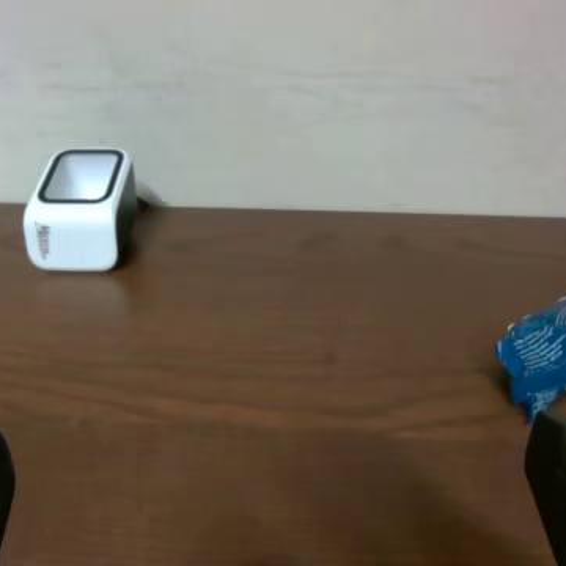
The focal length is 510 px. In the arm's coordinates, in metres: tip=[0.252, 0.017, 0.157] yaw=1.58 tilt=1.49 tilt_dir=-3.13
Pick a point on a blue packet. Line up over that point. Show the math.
Blue packet: at (554, 343)
Where the gripper would land: below the image
Gap right in the image ≈ 0.182 m
Gap up in the image ≈ 0.192 m
Image right, in the arm's axes = (cos(yaw), sin(yaw)) = (cos(1.58), sin(1.58)) = (-0.009, 1.000)
Image up, in the arm's axes = (-sin(yaw), cos(yaw)) = (-1.000, -0.009)
Move = gap right × image right + gap up × image up = 0.182 × (-0.009, 1.000) + 0.192 × (-1.000, -0.009) = (-0.194, 0.180) m
New position = tip + move = (0.252, 0.017) + (-0.194, 0.180) = (0.058, 0.197) m
Distance to move = √((-0.194)² + 0.180²) = 0.265 m
Lined up before the move (within 0.02 m)? 0.265 ≥ 0.02, so no
